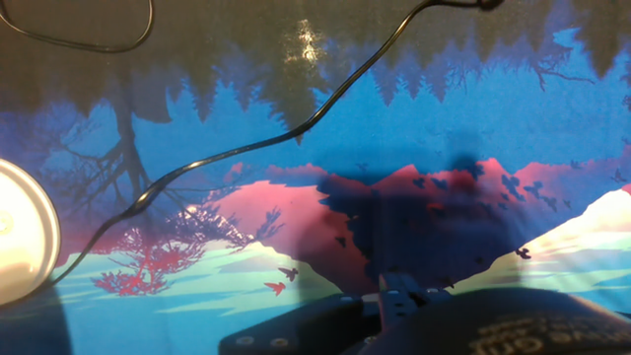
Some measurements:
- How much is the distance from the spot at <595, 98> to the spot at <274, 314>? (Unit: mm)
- I get 364 mm.
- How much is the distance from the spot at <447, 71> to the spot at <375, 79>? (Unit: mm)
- I get 65 mm.
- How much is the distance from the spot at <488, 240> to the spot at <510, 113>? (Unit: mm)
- I get 122 mm.
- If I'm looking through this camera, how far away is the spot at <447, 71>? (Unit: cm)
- Maybe 40.4 cm.
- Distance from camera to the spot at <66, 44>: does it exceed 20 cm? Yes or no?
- Yes.
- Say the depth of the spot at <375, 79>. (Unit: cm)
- That's 40.5 cm.
